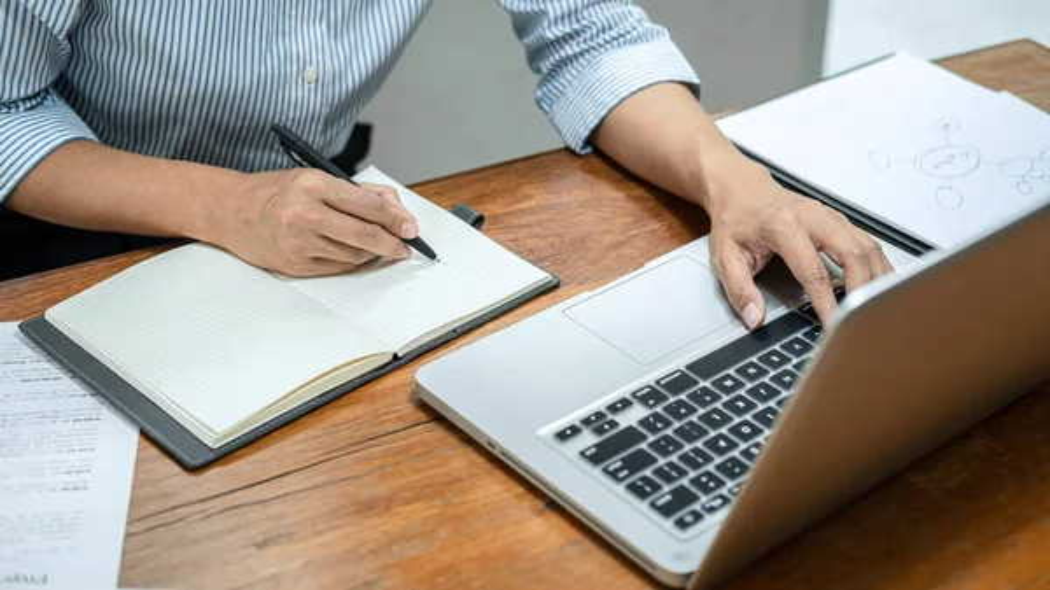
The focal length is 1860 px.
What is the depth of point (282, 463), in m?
1.021
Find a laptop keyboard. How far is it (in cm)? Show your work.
Location: (692, 424)
Edges: (608, 484), (839, 295)
Apparent size = √((839 - 608)² + (484 - 295)²) = 298 px
True size ≈ 16.2 cm
Distance = focal length × true size / apparent size = 1860 × 16.2 / 298 = 101.1 cm
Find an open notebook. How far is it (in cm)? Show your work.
Location: (277, 326)
Edges: (67, 363), (555, 279)
Apparent size = √((555 - 67)² + (363 - 279)²) = 495 px
True size ≈ 29.5 cm
Distance = focal length × true size / apparent size = 1860 × 29.5 / 495 = 110.8 cm
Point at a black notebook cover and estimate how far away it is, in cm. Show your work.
Location: (177, 431)
Edges: (93, 389), (555, 284)
Apparent size = √((555 - 93)² + (389 - 284)²) = 474 px
True size ≈ 26.9 cm
Distance = focal length × true size / apparent size = 1860 × 26.9 / 474 = 105.6 cm
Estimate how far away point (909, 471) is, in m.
1.017
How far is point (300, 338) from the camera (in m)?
1.085
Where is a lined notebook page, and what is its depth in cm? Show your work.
Location: (209, 335)
Edges: (48, 314), (380, 352)
Apparent size = √((380 - 48)² + (352 - 314)²) = 334 px
True size ≈ 19.7 cm
Distance = focal length × true size / apparent size = 1860 × 19.7 / 334 = 109.7 cm
